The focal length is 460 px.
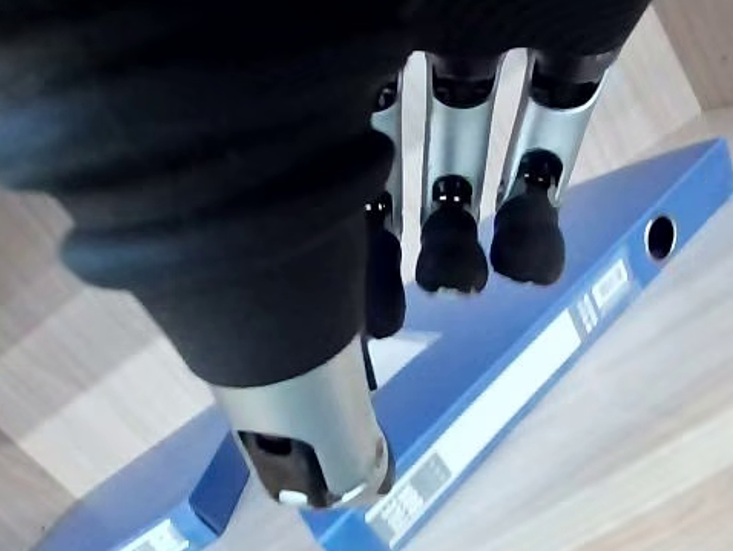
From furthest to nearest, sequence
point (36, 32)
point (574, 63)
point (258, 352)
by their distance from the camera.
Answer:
point (574, 63) > point (258, 352) > point (36, 32)

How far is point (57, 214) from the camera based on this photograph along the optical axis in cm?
45.0

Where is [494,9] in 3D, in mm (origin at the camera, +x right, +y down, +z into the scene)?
(18, -37, 66)

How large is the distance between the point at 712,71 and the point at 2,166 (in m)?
0.472

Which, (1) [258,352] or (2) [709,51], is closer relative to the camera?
(1) [258,352]

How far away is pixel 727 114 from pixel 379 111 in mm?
402

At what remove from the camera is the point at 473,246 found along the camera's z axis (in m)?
0.128

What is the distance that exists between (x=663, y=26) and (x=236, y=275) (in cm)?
46.8

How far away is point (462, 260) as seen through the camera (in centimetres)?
12.7

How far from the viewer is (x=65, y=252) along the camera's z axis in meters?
0.062

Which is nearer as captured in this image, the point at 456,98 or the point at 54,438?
the point at 456,98

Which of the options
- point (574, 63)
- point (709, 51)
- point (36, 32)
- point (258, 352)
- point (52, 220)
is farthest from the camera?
point (52, 220)

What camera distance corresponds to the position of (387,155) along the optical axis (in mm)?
66

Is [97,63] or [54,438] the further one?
[54,438]

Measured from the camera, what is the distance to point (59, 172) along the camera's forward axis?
5.4 centimetres

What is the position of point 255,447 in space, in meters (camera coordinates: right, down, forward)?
(-0.019, 0.029, 0.076)

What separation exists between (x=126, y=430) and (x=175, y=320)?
20.52 inches

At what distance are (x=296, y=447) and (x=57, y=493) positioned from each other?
573mm

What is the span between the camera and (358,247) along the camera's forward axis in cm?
6.7

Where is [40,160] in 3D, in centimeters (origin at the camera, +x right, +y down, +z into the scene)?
(-3.6, -1.3, 5.3)

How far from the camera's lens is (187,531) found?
10.70 inches

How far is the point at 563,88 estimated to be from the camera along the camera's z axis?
0.115 m
